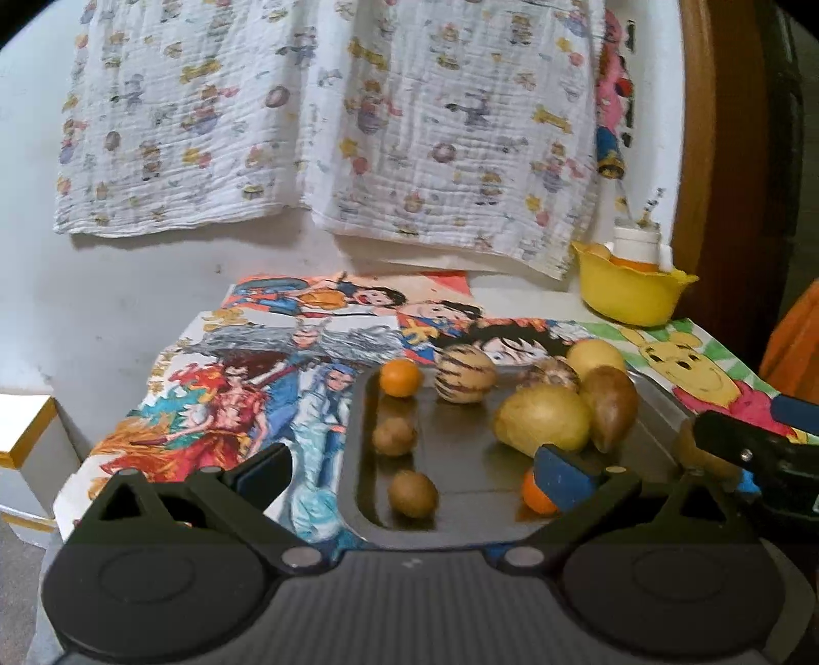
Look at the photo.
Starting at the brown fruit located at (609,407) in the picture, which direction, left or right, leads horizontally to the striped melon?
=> Left
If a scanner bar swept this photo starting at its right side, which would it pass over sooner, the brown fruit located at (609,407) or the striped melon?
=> The brown fruit
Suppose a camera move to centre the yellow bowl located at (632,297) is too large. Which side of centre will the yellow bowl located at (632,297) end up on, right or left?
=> Left
